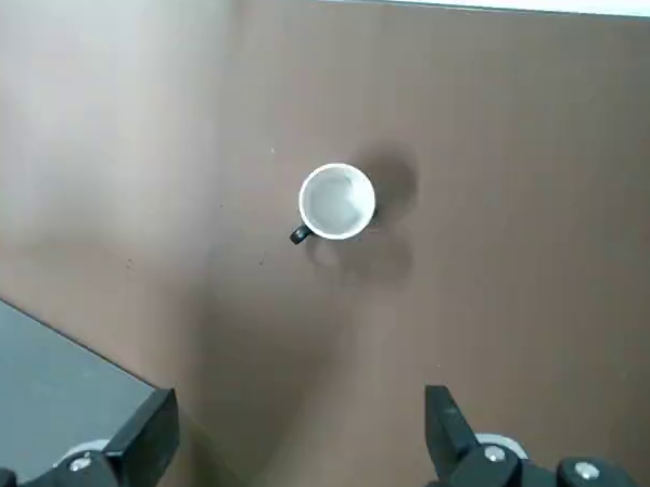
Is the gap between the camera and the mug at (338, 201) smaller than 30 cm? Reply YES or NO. NO
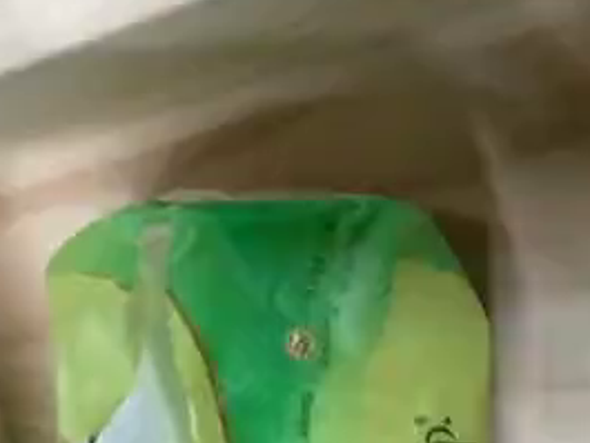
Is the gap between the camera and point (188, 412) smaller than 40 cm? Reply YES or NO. YES
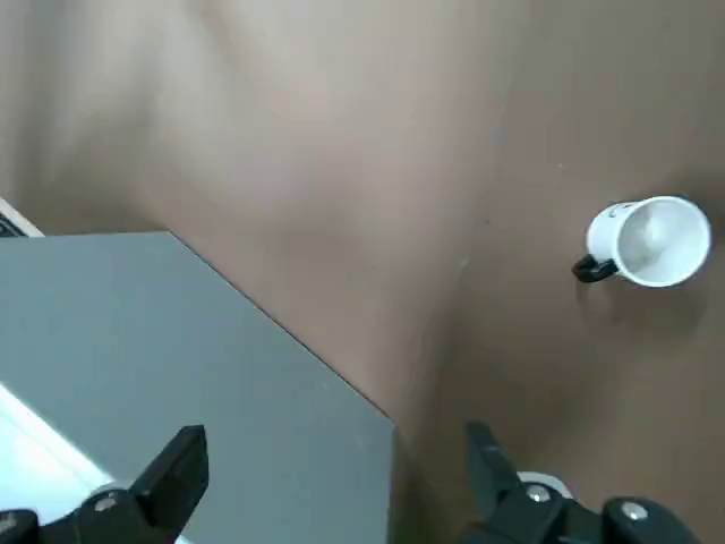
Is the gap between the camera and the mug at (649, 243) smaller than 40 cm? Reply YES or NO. NO
